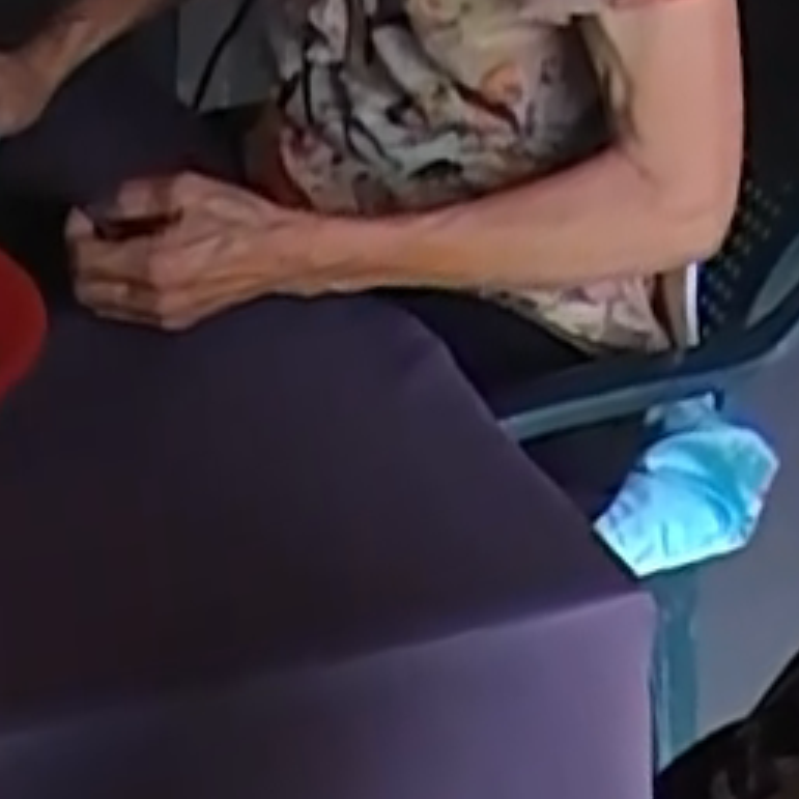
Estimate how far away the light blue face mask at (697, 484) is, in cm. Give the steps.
Edge pixels: (715, 394), (631, 571)
Real size ≈ 11.7 cm
Apparent size = √((715 - 631)² + (571 - 394)²) = 196 px
Focal length ≈ 1730 px
Distance = focal length × real size / apparent size = 1730 × 11.7 / 196 = 103.3 cm
